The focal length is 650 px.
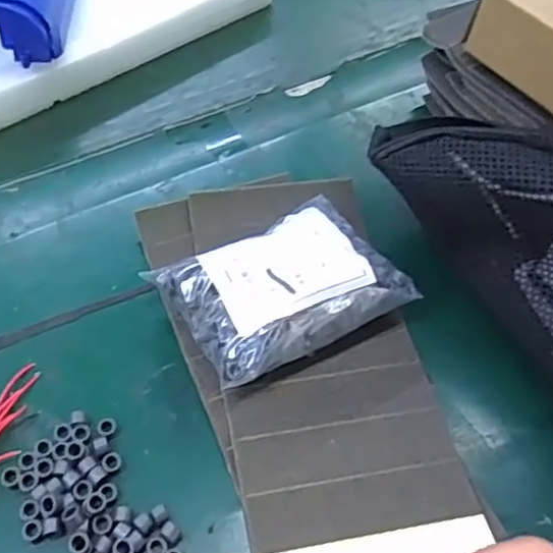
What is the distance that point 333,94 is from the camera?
55.2 centimetres

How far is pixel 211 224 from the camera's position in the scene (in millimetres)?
454

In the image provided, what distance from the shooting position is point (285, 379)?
0.40 m

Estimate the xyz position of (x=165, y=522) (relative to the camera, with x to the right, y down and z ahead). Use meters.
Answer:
(-0.058, 0.127, 0.344)

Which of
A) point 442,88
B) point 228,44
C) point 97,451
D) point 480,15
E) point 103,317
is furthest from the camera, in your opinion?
point 228,44

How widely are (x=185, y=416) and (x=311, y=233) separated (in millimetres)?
132

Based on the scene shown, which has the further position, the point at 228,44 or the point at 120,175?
the point at 228,44

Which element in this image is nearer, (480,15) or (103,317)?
(103,317)

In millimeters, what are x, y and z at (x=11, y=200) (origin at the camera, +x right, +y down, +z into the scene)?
(-193, -55, 456)

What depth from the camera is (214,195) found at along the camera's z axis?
0.46 metres

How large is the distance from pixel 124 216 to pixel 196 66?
0.19 metres

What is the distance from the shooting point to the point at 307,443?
377mm

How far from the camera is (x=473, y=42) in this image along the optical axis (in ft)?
1.58

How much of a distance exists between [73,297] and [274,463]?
0.17 meters

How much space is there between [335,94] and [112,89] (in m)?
0.19

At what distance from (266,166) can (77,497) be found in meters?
0.27

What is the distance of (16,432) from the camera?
365mm

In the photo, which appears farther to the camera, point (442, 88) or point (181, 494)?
point (442, 88)

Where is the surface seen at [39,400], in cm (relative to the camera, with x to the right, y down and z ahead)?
(-14.0, 7.3, 37.8)

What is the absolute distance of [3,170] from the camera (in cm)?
48.4

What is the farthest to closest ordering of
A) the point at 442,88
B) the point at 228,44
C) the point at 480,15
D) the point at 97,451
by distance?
the point at 228,44, the point at 442,88, the point at 480,15, the point at 97,451

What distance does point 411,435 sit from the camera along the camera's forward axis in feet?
1.27

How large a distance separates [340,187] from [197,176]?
0.355 ft
